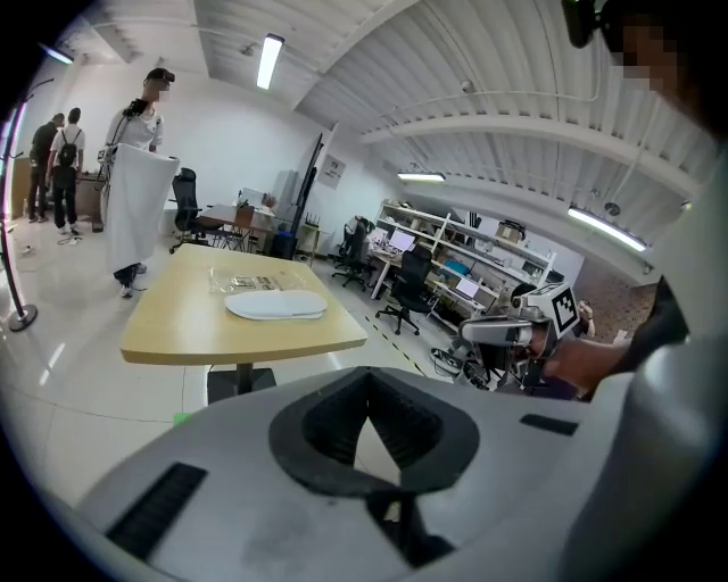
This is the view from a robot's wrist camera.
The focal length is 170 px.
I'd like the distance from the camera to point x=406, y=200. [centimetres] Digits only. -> 479
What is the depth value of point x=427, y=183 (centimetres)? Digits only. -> 399
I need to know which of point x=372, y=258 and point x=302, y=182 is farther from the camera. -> point x=372, y=258
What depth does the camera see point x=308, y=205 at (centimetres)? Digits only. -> 322
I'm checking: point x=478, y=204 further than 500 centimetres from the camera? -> no
